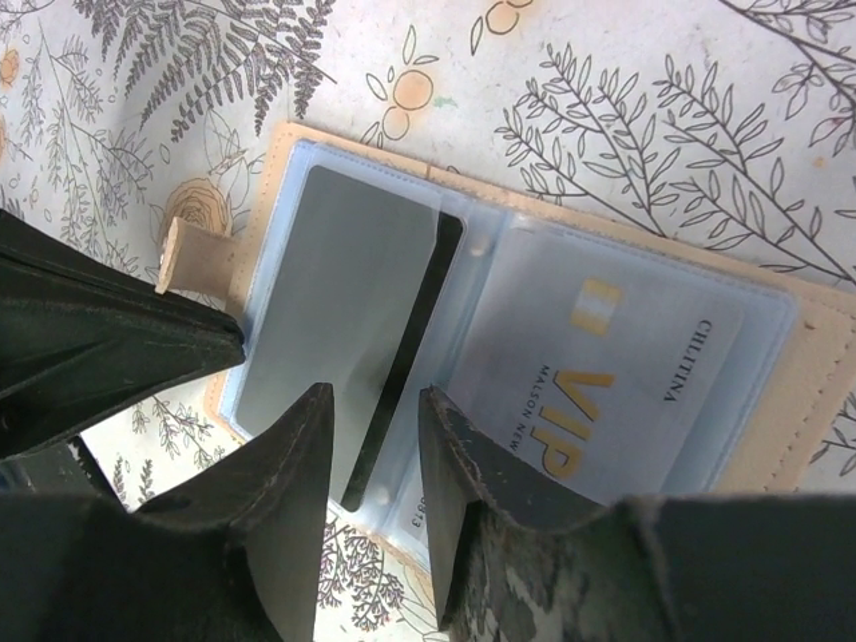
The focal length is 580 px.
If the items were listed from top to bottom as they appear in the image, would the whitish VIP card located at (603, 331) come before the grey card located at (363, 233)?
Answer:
No.
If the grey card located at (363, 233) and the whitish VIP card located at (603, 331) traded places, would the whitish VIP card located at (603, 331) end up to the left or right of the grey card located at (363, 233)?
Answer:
Left.
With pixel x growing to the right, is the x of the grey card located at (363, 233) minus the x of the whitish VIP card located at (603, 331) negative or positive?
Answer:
Negative.
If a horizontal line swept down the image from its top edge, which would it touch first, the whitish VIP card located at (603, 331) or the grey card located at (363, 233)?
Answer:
The grey card.
